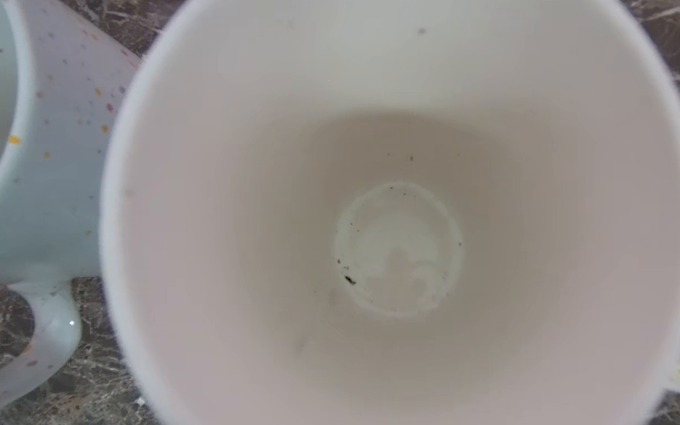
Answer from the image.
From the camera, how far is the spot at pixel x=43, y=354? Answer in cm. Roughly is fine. Depth: 15 cm.
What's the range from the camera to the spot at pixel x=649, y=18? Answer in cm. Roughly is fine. Depth: 16 cm.
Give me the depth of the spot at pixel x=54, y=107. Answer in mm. It's 108 mm away.
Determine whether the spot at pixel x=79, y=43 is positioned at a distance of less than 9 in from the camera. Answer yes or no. Yes.
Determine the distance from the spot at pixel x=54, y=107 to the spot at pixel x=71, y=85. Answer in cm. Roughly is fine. Somewhere around 1 cm.
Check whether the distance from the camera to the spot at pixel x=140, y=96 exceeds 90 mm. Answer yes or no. No.
